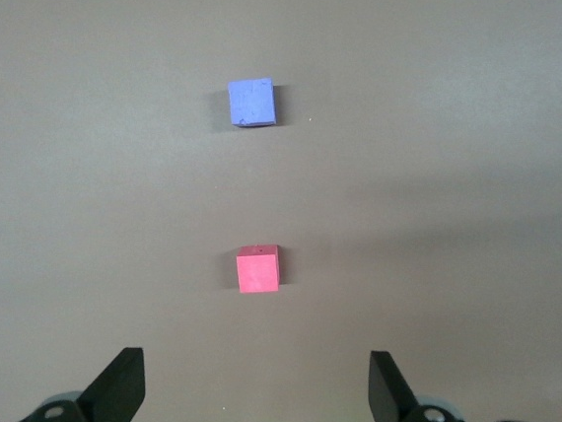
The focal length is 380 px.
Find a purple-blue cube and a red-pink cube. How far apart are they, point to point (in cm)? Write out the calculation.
Purple-blue cube: at (252, 109), depth ≈ 53.8 cm
Red-pink cube: at (256, 260), depth ≈ 58.0 cm
Offset in the image plane ≈ 21.6 cm
Depth offset = 58.0 - 53.8 = 4.2 cm
Distance = √(offset in the image plane² + depth offset²) = √(21.6² + 4.2²) = 22.0 cm
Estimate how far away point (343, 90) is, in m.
0.584
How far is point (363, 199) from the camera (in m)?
0.617
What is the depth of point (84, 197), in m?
0.627
